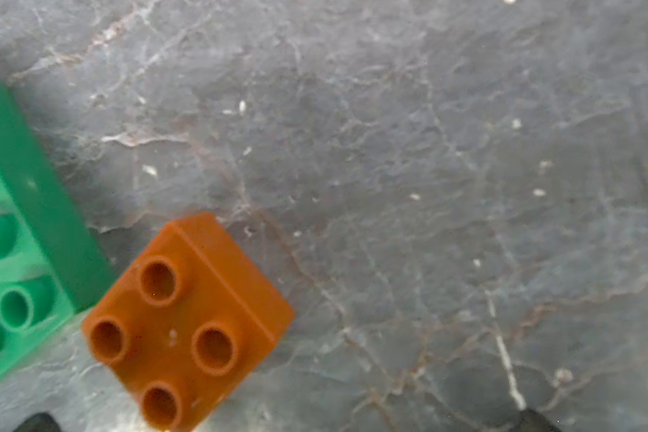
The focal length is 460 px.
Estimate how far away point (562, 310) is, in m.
0.095
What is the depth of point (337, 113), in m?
0.105
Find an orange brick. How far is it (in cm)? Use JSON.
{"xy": [188, 321], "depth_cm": 9.2}
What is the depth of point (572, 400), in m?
0.095
